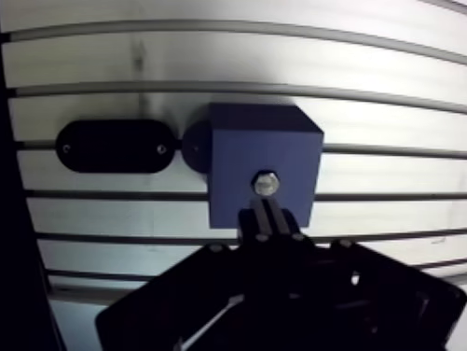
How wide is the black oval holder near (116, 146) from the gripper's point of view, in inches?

1.8 in

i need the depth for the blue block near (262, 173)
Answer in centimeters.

About 23.6 cm.

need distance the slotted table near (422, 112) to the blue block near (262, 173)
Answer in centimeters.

Estimated: 18.8 cm.

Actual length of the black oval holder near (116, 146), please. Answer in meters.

That's around 0.108 m.

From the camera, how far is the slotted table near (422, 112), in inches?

Maybe 11.3 in.

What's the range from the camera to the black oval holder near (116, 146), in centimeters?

Around 29.0 cm.

